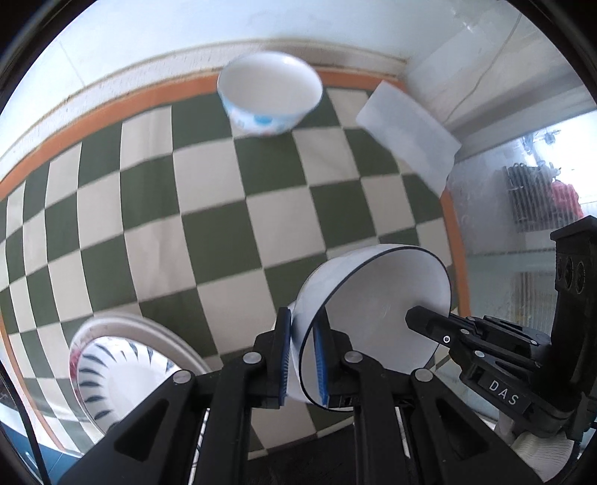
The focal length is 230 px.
Question: quick q: the white paper sheet @ (x=409, y=131) under 10 cm from the cam? Write 1 for yes and 0 for no.
Answer: 0

Question: Next: pixel (x=385, y=119) or the white plate @ (x=123, y=369), which is closer to the camera? Answer in a sentence.
Answer: Comparing pixel (x=385, y=119) and the white plate @ (x=123, y=369), the smaller distance from the camera belongs to the white plate @ (x=123, y=369).

Question: Need depth of pixel (x=224, y=404) from the camera. Answer in a sentence.
Answer: The distance from the camera to pixel (x=224, y=404) is 5.3 cm.

Question: Find the distance between pixel (x=452, y=269) and the camera. Answer in a sentence.
Answer: Along the camera's viewing axis, pixel (x=452, y=269) is 32.7 cm out.

Question: Depth to pixel (x=249, y=171), please. Answer in a sentence.
Answer: Pixel (x=249, y=171) appears at a camera distance of 23.9 cm.

Question: Pixel (x=132, y=188) — depth? Answer in a sentence.
Answer: Relative to the camera, pixel (x=132, y=188) sits at a depth of 19.9 cm.

